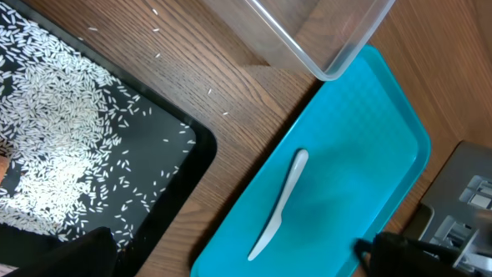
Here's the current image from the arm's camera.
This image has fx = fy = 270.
How far to the side of the end effector does the black tray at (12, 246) lie? In m, please. Reply in plain English.
Compared with the fingertips, the black tray sits off to the side by 0.202 metres to the left.
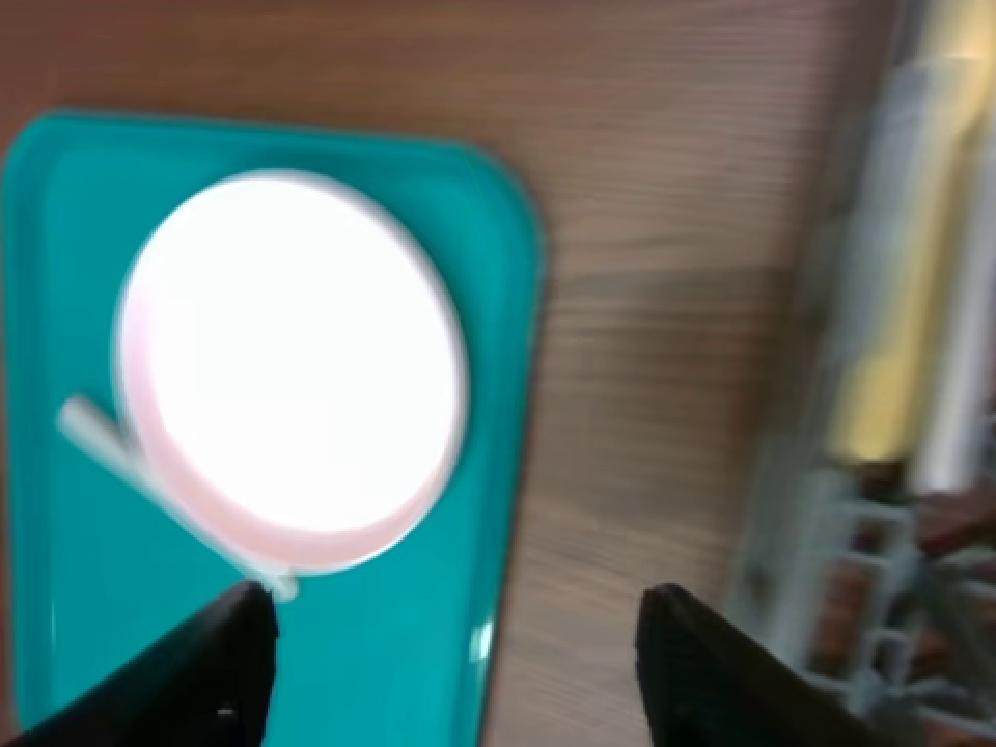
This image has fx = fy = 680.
How far to the side of the end effector does the round white plate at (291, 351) lie? In m, please. Reply in plain English.
Compared with the fingertips, the round white plate sits off to the side by 0.080 metres to the left.
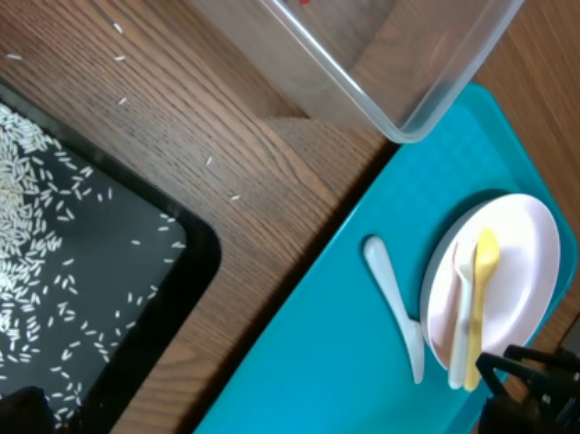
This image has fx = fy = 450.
How far to the side of the end effector does the small white bowl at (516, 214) lie? In m, please. Reply in plain English.
Compared with the fingertips, the small white bowl sits off to the side by 0.240 metres to the right.
